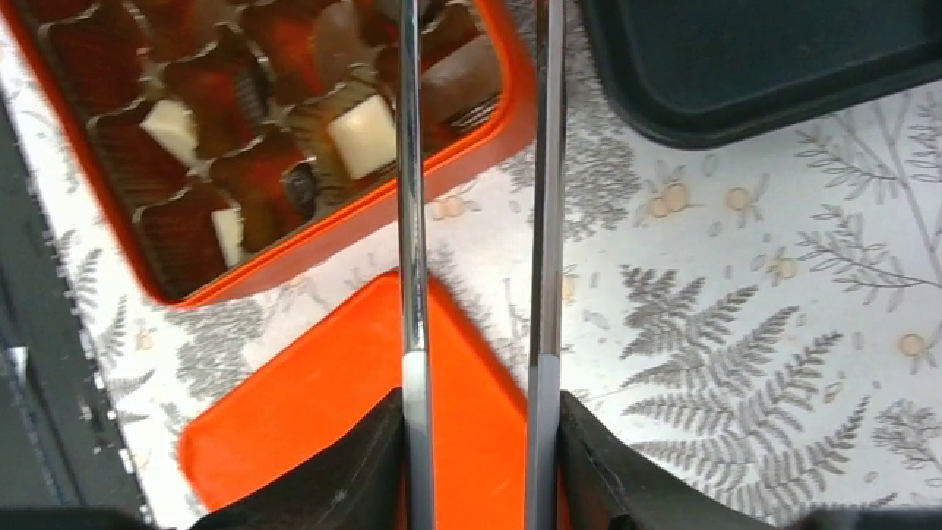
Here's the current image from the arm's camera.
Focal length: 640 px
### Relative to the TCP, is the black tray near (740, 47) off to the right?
yes

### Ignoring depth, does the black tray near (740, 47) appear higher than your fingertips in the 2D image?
Yes.

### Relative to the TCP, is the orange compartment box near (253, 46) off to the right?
no

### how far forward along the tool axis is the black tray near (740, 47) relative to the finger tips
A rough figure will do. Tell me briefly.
Approx. 155 mm.

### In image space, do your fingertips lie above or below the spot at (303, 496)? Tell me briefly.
The fingertips appear above the spot at (303, 496) in the frame.

